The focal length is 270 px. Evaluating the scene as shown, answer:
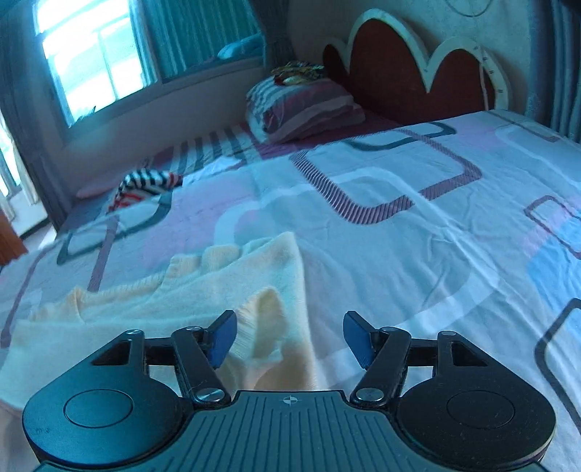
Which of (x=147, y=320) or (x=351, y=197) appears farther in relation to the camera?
(x=351, y=197)

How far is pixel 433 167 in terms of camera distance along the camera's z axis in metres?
0.338

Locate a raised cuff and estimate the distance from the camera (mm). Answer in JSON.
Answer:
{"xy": [261, 320], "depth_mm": 193}

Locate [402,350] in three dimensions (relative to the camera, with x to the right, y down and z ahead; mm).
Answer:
(36, 31, 76)

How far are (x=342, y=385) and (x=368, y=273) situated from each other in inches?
4.09

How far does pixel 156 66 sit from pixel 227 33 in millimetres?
801

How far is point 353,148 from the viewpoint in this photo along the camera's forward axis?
1.383 feet

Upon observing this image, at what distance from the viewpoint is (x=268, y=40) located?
138.1 centimetres

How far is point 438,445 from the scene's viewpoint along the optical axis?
3.6cm

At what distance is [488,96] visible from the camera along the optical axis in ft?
1.957

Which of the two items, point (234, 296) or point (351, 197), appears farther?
point (351, 197)

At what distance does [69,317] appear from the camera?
0.776ft

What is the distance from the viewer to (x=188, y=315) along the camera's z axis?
0.214 meters

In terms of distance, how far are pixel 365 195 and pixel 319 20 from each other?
1871mm

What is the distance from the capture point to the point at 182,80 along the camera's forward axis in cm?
144.8

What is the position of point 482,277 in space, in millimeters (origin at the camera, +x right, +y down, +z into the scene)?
(172, 23, 197)

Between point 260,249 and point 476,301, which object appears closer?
point 476,301

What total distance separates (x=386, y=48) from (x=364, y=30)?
0.197 metres
